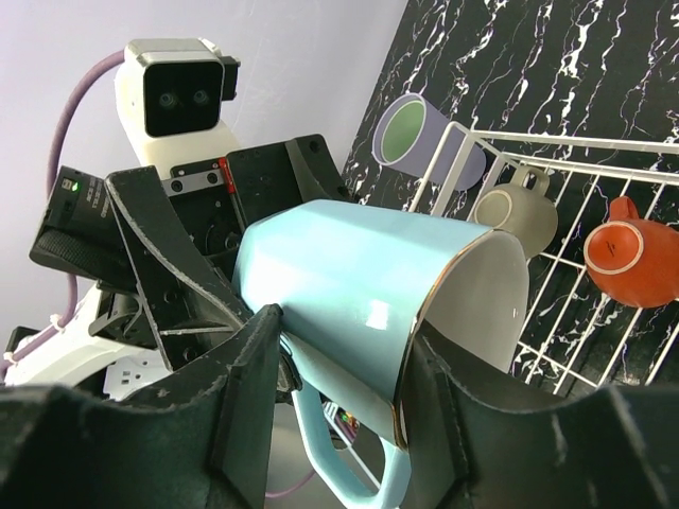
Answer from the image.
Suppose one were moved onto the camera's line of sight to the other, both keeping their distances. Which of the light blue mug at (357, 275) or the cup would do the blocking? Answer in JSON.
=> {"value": "the light blue mug"}
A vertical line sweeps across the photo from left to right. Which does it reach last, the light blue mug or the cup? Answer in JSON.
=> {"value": "the cup"}
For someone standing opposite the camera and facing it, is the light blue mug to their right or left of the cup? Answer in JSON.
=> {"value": "right"}
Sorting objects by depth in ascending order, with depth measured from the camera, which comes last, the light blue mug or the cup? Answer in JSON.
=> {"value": "the cup"}
